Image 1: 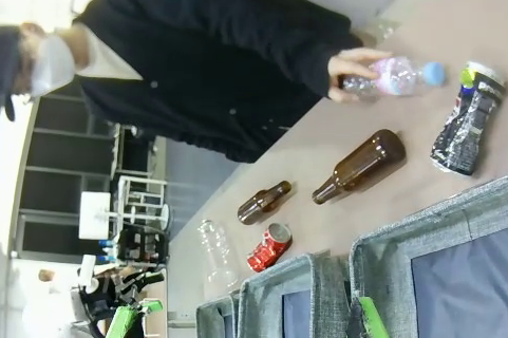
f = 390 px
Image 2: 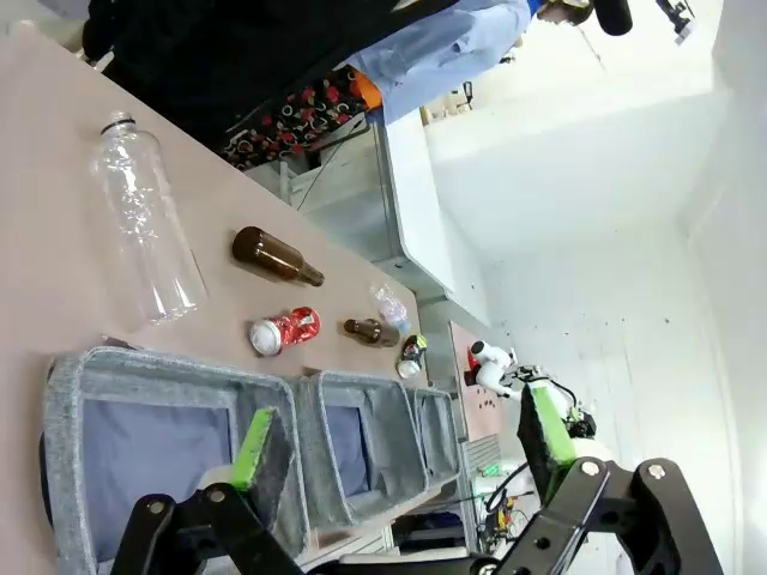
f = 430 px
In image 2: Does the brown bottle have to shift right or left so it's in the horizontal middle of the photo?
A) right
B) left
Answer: A) right
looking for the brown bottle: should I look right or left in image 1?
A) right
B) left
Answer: A) right
